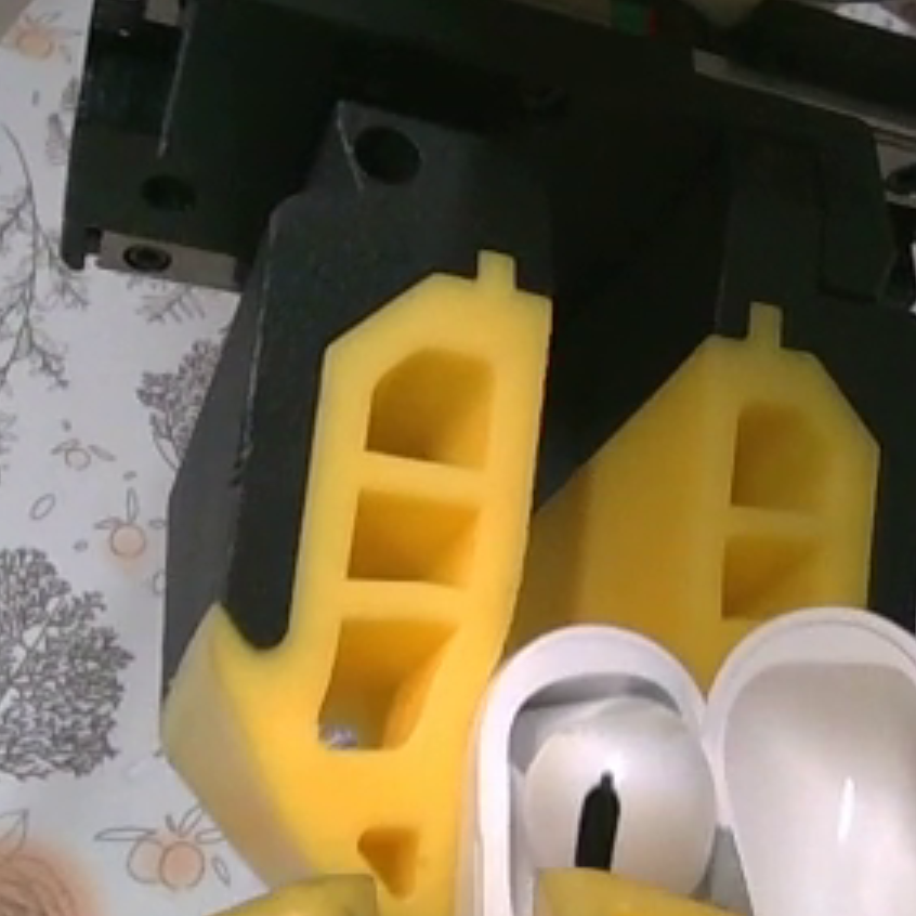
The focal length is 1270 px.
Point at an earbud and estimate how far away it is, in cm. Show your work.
Location: (618, 794)
Opposite edges: (523, 773), (712, 803)
Size in the image = sqrt((712 - 523)^2 + (803 - 773)^2) = 191 px
Real size ≈ 1.5 cm
Depth = focal length * real size / size in the image = 1270 * 1.5 / 191 = 10.0 cm
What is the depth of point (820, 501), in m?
0.118
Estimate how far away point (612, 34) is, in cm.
12.2
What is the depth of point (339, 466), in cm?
10.4
